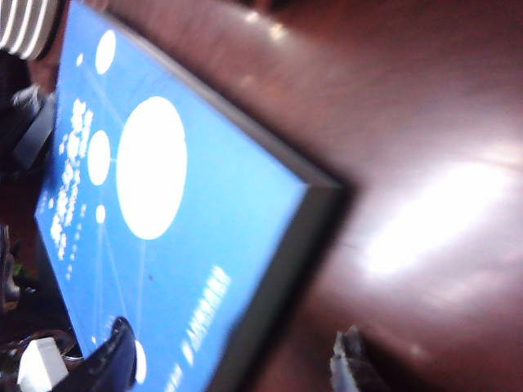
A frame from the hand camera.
up or down, gripper frame, gripper line to the blue book at <181, 218>, how far
In millimetres, please.
Up 5 millimeters
I need the approach-axis distance from the fingertips to the blue book at <181, 218>. In millimetres, please.
46 millimeters
Is the blue book at <181, 218> located on the left relative to the gripper in this image? Write 1 for yes and 0 for no.
1
